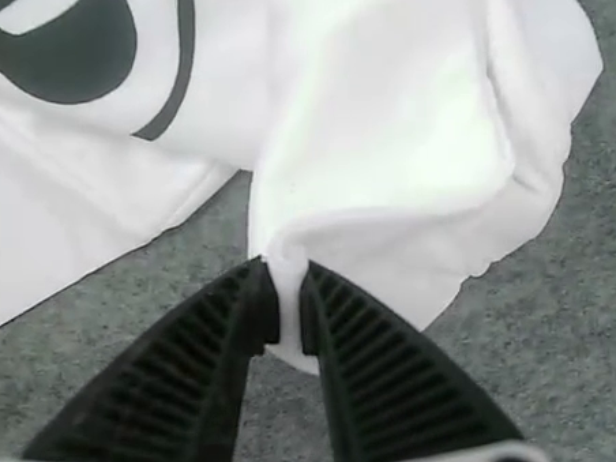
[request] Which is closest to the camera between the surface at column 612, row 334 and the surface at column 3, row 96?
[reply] surface at column 3, row 96
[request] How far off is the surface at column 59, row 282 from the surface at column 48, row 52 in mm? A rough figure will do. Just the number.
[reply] 75
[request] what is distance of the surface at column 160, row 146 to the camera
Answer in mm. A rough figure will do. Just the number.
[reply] 183
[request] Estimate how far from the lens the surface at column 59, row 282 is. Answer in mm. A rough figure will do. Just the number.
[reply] 203
